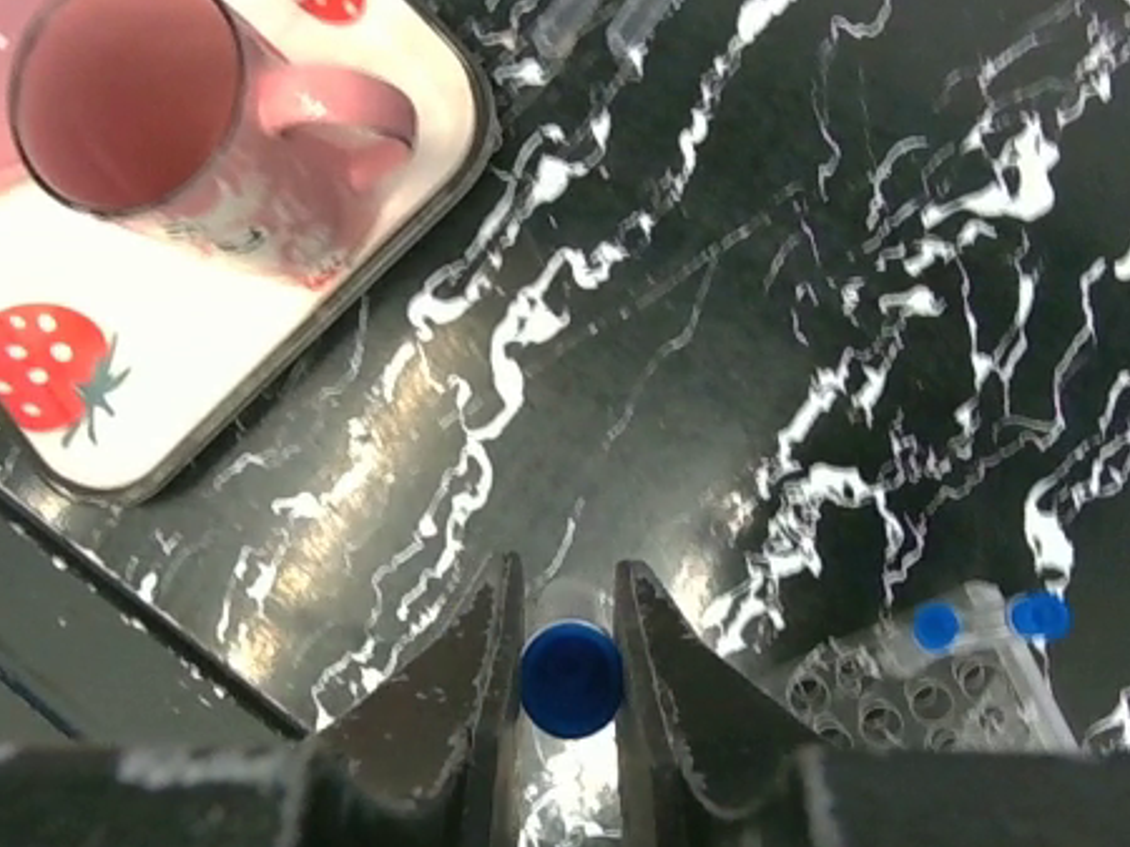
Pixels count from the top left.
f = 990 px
### Would turning the camera left swing it toward or away from the pink cup?
toward

### To drag a selection box from the center of the pink cup to the center of the blue cap at pixel (568,662) in top-origin pixel coordinates, would the y displacement be positive or negative?
positive

### Swinging the camera left or right: which one points it more at the pink cup?
left

### Sliding a ruler held flat across the picture from its bottom edge upward, which of the blue cap at pixel (568,662) or the pink cup does the ruler reach first?
the blue cap

### If this photo were cut into a left photo and a right photo, which one, left or right, would the strawberry-print tray at pixel (161,338) mostly be missing from?
right

### If the pink cup and the blue cap at pixel (568,662) were lined up directly in front of the lens without changing how far each is from it, which would be at least partly hidden, the blue cap at pixel (568,662) or the pink cup?
the pink cup

